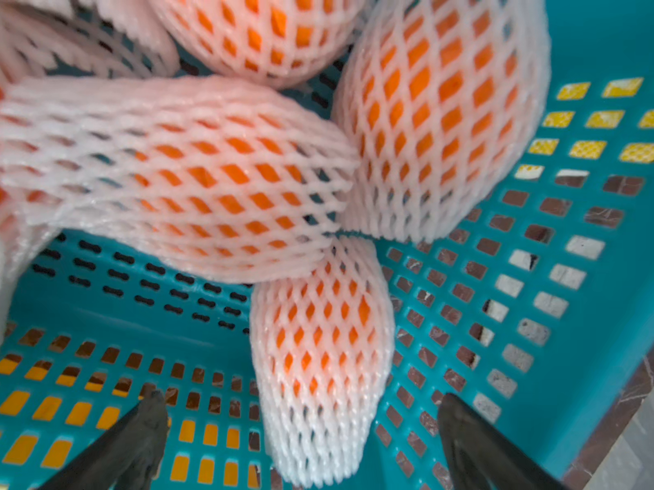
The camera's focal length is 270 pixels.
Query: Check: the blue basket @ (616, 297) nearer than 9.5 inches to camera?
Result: yes
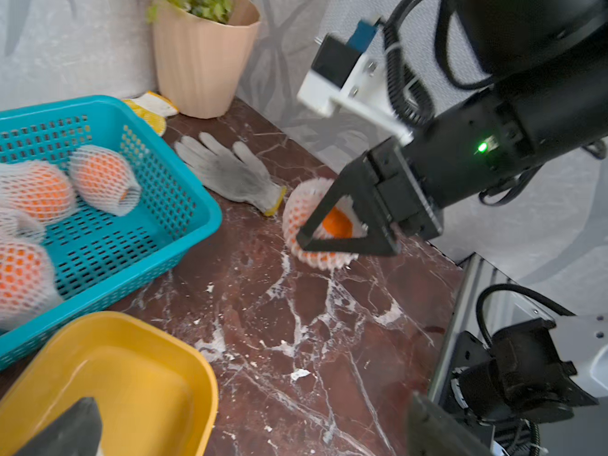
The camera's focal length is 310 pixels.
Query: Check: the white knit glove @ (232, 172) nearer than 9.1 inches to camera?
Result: no
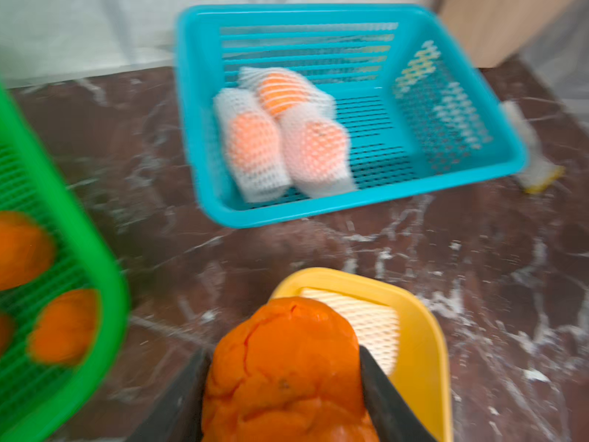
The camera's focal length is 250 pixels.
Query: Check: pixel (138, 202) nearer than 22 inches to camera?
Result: yes
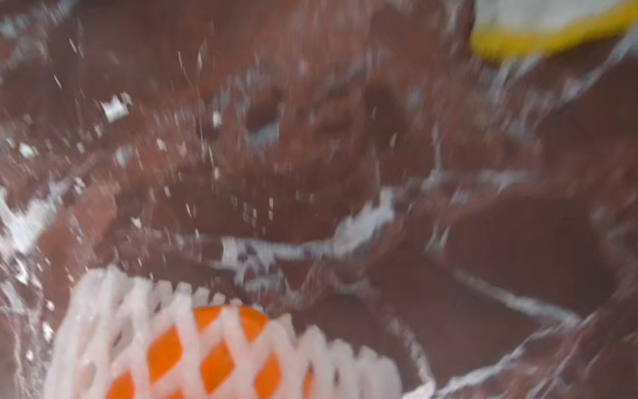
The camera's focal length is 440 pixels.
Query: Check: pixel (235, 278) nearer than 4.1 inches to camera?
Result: no
